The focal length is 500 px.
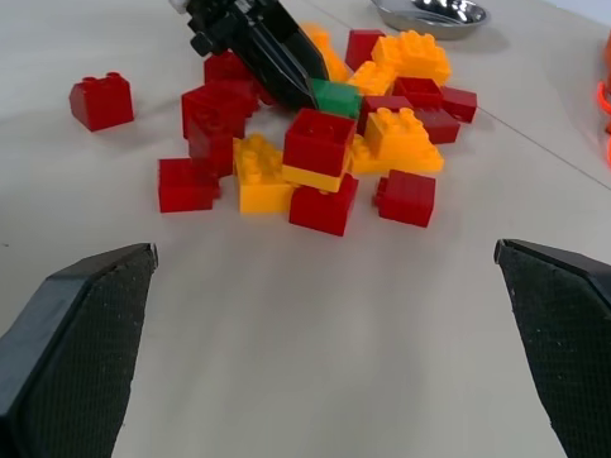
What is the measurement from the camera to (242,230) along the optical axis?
0.268 m

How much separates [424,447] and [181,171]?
18.2 cm

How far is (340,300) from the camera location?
0.238 m

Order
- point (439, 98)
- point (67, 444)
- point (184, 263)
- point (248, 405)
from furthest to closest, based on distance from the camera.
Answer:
point (439, 98)
point (184, 263)
point (248, 405)
point (67, 444)

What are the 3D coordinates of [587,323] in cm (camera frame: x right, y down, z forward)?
(4.1, 1.4, 7.3)

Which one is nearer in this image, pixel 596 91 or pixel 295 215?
pixel 295 215

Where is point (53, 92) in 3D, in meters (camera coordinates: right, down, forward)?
(-0.180, -0.098, 0.357)

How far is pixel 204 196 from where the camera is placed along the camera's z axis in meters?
0.271

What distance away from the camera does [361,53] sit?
1.430 feet

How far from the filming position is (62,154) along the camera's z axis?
302 millimetres

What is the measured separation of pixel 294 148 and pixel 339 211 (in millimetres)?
41

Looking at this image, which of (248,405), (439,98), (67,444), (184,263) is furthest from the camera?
(439,98)

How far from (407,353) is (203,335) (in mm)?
88

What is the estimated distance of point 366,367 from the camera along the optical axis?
0.681ft

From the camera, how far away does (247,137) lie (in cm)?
33.5

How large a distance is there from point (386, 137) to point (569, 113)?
22.1 cm

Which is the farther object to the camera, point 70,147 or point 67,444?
point 70,147

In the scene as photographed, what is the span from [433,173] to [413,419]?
0.593ft

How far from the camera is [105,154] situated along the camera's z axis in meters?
0.305

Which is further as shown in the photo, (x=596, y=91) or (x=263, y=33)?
(x=596, y=91)

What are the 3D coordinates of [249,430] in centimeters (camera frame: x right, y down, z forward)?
(-2.0, 7.3, 18.1)

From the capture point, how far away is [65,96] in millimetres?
354

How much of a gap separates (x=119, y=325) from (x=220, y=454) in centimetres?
11.0
